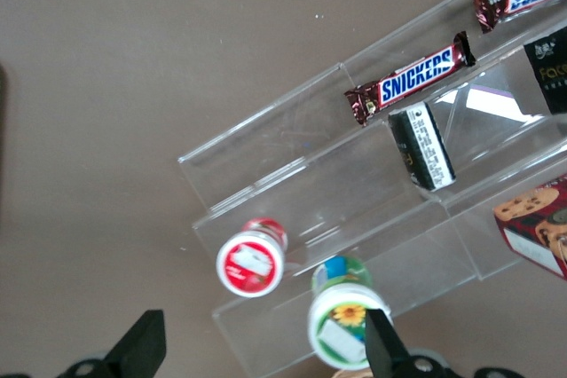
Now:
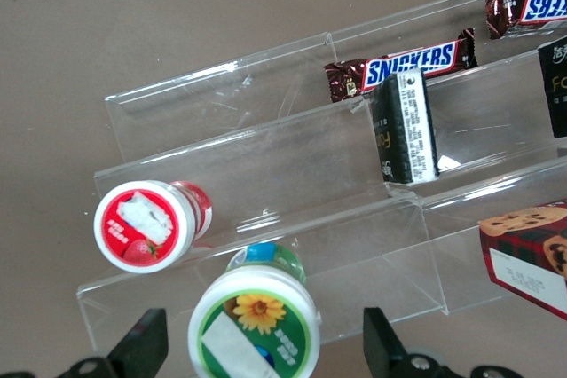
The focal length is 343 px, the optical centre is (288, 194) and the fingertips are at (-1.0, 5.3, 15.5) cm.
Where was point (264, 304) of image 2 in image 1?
[352, 309]
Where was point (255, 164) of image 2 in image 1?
[308, 191]
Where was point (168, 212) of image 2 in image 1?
[266, 253]
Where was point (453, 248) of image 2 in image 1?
[478, 227]
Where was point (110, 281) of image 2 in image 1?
[236, 304]
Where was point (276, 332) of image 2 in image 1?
[362, 324]
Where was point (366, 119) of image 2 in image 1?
[388, 135]
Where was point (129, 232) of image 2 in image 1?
[244, 272]
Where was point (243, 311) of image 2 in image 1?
[340, 316]
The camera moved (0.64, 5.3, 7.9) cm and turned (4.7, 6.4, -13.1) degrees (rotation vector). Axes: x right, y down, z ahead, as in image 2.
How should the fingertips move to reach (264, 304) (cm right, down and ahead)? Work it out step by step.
Same point in image 1: (352, 309)
Lens distortion: small
Corrected for the turn = (352, 309) rotated by (-4.7, -6.4, 13.1) degrees = (283, 347)
Shift in y = 347 − 304 = 43 px
Pixels from centre = 347 − 194 = 153 px
Depth = (focal length × move down − pixels from centre × move ahead) / shift = (343 × 5.3 − 153 × 7.9) / 43 = (1817.9 − 1208.7) / 43 = 609.2 / 43 = 14.2 cm
Right of the camera = (x − centre x) × depth / focal length = (264 − 288) × 14.2 / 343 = -1.0 cm
Down from the camera = (y − centre y) × depth / focal length = (304 − 194) × 14.2 / 343 = 4.6 cm
From the fingertips = (right, down, depth) − fingertips = (-1.0, 4.6, 14.2) − (-1.0, 5.3, 15.5) = (0.0, -0.7, -1.3) cm
Between the fingers? yes
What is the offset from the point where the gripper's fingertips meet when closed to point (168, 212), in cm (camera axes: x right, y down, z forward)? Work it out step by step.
Same point in image 1: (266, 253)
Lens distortion: small
Corrected for the turn = (266, 253) rotated by (-4.7, -6.4, 13.1) degrees = (210, 272)
Shift in y = 272 − 212 = 60 px
Pixels from centre = 272 − 194 = 78 px
Depth = (focal length × move down − pixels from centre × move ahead) / shift = (343 × 5.3 − 78 × 7.9) / 60 = (1817.9 − 616.2) / 60 = 1201.7 / 60 = 20.0 cm
Right of the camera = (x − centre x) × depth / focal length = (168 − 288) × 20.0 / 343 = -7.0 cm
Down from the camera = (y − centre y) × depth / focal length = (212 − 194) × 20.0 / 343 = 1.0 cm
From the fingertips = (right, down, depth) − fingertips = (-7.0, 1.0, 20.0) − (-1.0, 5.3, 15.5) = (-6.0, -4.3, 4.5) cm
Between the fingers? no
